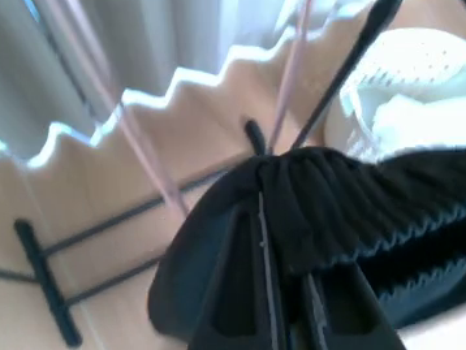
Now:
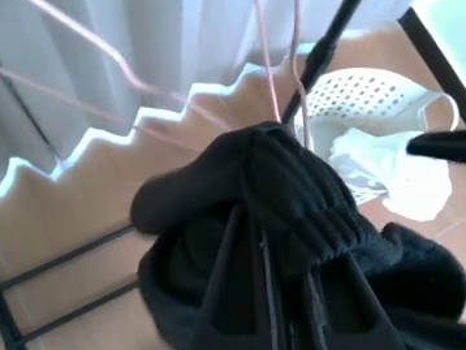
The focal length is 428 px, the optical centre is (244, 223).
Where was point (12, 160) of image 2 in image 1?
[53, 125]
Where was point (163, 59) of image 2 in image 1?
[204, 20]
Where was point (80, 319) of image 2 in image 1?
[120, 285]
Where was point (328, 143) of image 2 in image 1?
[372, 111]
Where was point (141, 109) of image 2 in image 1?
[177, 71]
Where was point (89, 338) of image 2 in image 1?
[129, 304]
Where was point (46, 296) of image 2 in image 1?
[87, 261]
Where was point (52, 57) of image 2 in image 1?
[94, 19]
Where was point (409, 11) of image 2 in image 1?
out of view
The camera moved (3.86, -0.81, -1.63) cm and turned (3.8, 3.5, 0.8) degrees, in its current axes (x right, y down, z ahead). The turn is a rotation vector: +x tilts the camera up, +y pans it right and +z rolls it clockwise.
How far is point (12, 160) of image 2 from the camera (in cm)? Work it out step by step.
In image 1: (53, 125)
Lens distortion: small
Without the rotation = (53, 125) rotated by (-3.8, -3.5, -0.8) degrees = (22, 155)
Shift in x = 22 - 12 = 10 px
Pixels from centre = 22 - 244 = -222 px
Depth = (focal length × move right - pixels from centre × move ahead) / shift = (428 × 3.86 - (-222) × (-1.63)) / 10 = (1652.08 - 361.86) / 10 = 1290.22 / 10 = 129.0 cm
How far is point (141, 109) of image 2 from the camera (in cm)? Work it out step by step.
In image 1: (177, 71)
Lens distortion: small
Without the rotation = (177, 71) rotated by (-3.8, -3.5, -0.8) degrees = (150, 102)
Shift in x = 150 - 141 = 9 px, too small to triangulate
Depth ≈ 140.4 cm
